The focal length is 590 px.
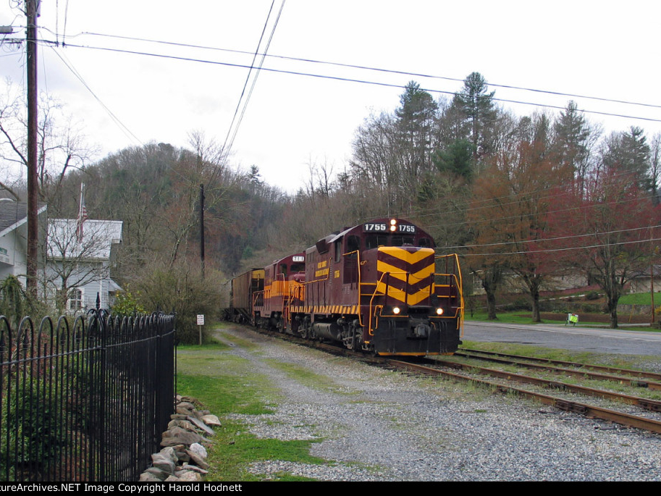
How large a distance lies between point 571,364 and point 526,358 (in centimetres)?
152

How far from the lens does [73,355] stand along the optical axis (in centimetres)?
452

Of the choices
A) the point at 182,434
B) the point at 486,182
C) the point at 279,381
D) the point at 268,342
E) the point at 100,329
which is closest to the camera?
the point at 100,329

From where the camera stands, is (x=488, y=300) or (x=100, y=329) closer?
(x=100, y=329)

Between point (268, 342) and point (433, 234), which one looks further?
point (433, 234)

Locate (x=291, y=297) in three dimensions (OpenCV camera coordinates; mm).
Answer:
(-1661, 2125, 24935)

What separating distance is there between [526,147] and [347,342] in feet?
122

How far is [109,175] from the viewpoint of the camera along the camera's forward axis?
66.5m

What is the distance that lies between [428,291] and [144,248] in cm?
3342

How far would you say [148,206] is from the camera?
176 ft

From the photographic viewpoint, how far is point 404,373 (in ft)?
47.0

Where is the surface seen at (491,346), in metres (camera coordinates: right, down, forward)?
(6.44, 3.93, 23.28)

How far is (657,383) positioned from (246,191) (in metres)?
70.4

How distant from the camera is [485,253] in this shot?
162 ft

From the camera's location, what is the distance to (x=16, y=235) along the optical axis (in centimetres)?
2219

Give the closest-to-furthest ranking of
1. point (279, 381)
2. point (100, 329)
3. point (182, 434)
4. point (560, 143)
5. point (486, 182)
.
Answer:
point (100, 329), point (182, 434), point (279, 381), point (486, 182), point (560, 143)

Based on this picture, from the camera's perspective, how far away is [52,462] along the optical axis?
4.75m

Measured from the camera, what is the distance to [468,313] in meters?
59.2

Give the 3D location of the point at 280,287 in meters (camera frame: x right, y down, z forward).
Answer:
(-2.30, 1.80, 27.05)

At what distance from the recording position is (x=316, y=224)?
5684 cm

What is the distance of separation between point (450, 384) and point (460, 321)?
347 cm

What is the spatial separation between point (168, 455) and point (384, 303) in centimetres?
936

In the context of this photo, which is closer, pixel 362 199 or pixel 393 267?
pixel 393 267
